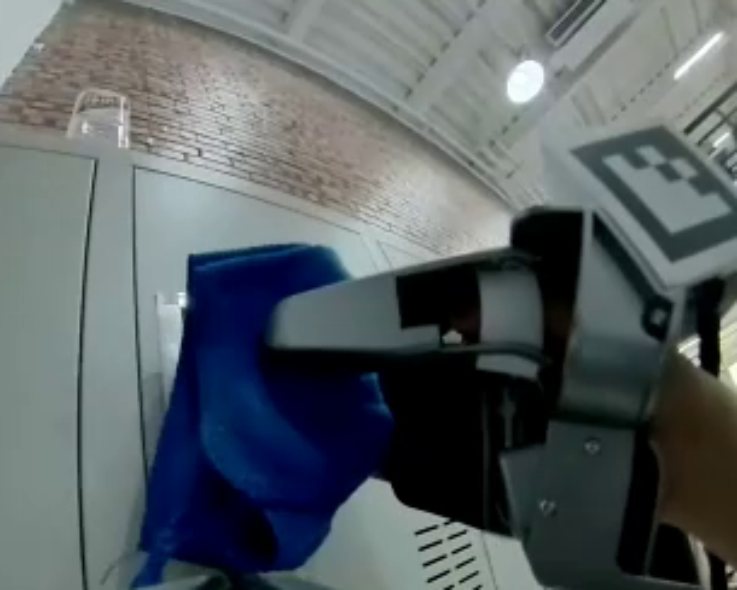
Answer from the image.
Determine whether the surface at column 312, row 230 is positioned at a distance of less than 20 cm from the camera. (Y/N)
N

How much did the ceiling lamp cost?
Can't tell from the photo.

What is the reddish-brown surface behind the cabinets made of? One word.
Brick

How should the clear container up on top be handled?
Grip it gently and keep it upright.

